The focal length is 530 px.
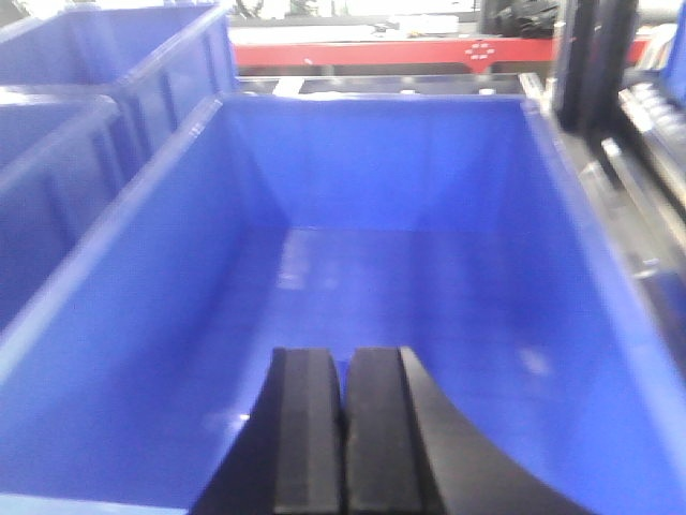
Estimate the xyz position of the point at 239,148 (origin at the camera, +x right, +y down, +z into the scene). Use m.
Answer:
(-0.116, -0.104, 0.599)

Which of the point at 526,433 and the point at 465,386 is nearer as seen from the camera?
the point at 526,433

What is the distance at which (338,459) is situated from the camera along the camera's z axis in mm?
81

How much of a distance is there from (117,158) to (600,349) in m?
0.531

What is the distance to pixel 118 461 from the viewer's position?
382mm

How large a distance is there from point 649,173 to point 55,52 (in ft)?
3.313

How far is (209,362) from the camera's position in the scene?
1.581ft

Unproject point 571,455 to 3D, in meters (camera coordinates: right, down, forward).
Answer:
(0.149, 0.140, 0.349)

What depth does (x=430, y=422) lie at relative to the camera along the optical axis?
84 millimetres

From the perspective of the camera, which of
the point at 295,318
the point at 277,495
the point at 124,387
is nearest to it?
the point at 277,495

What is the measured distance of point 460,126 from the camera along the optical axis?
55.9cm

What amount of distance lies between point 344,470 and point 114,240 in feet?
1.113

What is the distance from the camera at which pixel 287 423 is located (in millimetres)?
87

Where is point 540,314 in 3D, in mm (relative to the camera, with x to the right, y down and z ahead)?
(161, 60, 433)

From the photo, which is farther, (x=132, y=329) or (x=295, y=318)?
(x=295, y=318)

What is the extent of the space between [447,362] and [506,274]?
0.134m

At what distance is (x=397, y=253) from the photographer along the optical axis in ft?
1.955

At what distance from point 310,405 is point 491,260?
51.1 centimetres

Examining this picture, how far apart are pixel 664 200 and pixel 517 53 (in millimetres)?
839

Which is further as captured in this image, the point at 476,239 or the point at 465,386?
the point at 476,239

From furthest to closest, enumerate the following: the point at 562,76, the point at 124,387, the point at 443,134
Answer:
the point at 562,76, the point at 443,134, the point at 124,387

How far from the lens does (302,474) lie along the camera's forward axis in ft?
0.247

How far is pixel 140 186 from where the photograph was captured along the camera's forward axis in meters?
0.427
